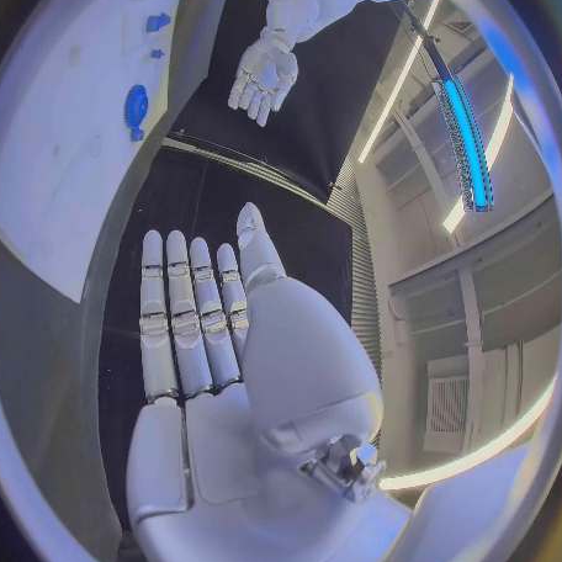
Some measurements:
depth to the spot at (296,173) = 105 cm
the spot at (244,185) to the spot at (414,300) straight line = 201 cm
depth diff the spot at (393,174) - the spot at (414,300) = 52 cm
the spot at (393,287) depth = 166 cm
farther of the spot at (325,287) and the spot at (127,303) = the spot at (325,287)
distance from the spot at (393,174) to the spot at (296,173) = 216 cm
